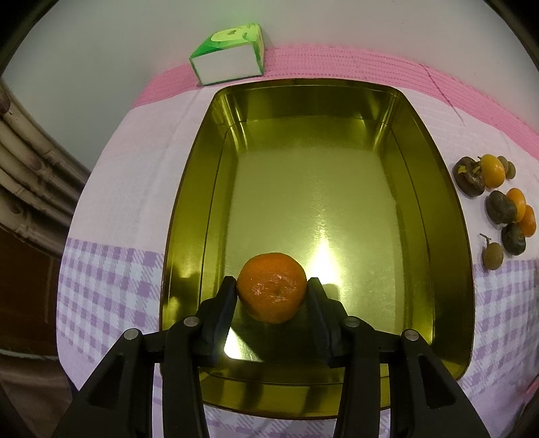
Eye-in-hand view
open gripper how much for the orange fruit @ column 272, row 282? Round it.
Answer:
Approx. 0.04 m.
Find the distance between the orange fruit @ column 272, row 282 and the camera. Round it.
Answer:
Approx. 0.10 m.
